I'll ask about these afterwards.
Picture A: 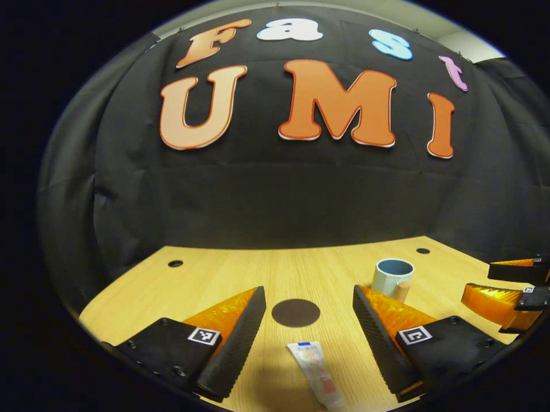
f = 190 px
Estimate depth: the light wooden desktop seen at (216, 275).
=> 426 mm
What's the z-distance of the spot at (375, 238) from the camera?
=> 535 mm
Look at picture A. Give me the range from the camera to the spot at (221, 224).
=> 539 mm
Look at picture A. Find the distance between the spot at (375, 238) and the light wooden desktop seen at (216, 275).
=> 506 mm
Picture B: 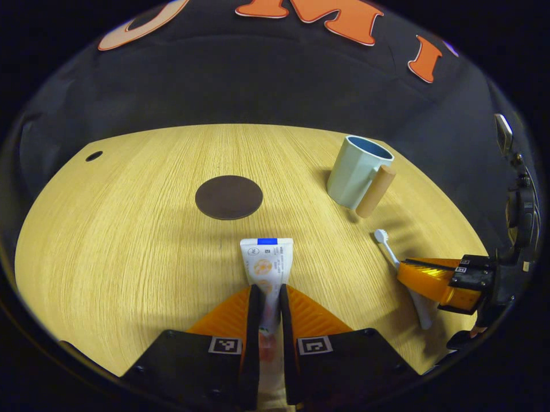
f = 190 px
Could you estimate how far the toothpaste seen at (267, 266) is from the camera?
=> 133 mm
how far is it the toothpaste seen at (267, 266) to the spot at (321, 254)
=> 92 mm
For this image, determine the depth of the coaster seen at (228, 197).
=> 244 mm
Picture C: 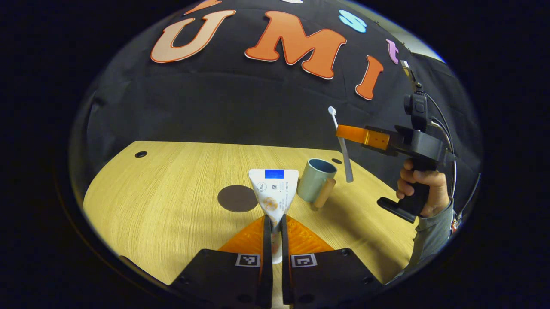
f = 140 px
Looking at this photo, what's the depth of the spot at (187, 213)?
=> 250 mm
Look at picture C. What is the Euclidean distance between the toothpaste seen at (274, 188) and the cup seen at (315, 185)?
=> 250 mm
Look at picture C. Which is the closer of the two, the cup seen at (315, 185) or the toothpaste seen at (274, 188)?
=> the toothpaste
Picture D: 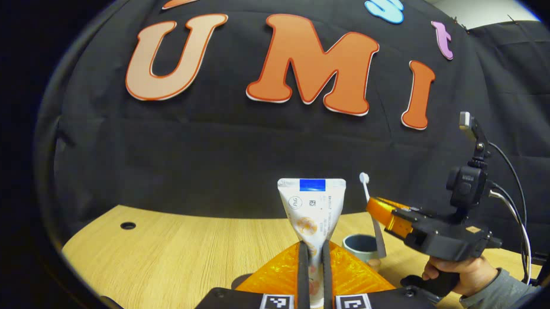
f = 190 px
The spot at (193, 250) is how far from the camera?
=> 367 mm
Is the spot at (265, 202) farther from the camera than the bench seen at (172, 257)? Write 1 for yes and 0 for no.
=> 1
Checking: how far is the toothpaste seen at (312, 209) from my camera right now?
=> 126 mm
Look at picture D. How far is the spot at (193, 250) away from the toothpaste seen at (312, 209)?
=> 393 mm
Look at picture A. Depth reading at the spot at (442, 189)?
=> 440 mm
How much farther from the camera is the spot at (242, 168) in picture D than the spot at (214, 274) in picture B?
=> 352 mm
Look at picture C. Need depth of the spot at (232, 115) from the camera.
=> 516 mm
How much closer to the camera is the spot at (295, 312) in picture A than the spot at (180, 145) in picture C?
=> 224 mm
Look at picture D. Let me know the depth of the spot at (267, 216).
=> 567 mm
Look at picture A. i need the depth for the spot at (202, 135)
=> 442 mm
